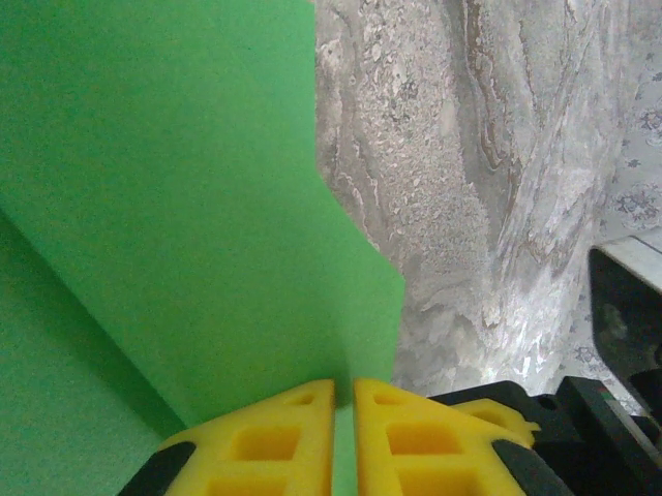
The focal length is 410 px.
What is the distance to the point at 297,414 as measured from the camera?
0.07m

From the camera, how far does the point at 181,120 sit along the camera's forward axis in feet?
0.20

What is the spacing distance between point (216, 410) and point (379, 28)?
0.10 m

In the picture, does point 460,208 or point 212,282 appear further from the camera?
point 460,208

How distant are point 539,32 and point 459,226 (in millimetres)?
105

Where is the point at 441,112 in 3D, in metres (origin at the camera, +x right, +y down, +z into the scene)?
(0.036, -0.047, 0.138)

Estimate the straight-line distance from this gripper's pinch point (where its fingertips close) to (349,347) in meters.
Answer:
0.01

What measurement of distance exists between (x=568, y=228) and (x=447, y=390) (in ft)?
0.76

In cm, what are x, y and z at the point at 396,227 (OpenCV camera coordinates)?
(2.0, -0.7, 13.4)

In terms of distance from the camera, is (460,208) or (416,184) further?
(460,208)

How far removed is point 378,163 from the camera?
11.8cm

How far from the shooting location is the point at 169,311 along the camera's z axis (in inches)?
2.64

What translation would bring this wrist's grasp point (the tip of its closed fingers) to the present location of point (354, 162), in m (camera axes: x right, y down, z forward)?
(0.004, -0.058, 0.016)

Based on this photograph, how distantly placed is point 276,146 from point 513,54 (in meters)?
0.14

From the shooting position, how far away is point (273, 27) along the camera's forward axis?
0.08 m

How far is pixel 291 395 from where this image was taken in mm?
80

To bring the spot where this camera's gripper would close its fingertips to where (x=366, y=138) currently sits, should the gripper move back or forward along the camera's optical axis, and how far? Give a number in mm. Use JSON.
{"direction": "forward", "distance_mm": 18}

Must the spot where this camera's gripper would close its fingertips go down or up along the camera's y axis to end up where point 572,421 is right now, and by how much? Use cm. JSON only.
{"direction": "down", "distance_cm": 2.2}

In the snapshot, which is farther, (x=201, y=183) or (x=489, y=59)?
(x=489, y=59)

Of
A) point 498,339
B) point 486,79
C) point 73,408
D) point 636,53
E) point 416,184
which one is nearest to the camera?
point 73,408

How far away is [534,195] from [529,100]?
70mm

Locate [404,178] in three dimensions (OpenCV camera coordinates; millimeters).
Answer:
(22, -23, 131)

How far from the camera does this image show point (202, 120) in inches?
2.49

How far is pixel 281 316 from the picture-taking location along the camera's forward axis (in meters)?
0.08

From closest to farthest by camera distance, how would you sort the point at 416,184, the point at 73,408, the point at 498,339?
the point at 73,408 → the point at 416,184 → the point at 498,339

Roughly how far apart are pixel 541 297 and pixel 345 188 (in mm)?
301

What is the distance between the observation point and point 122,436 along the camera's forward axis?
6.9cm
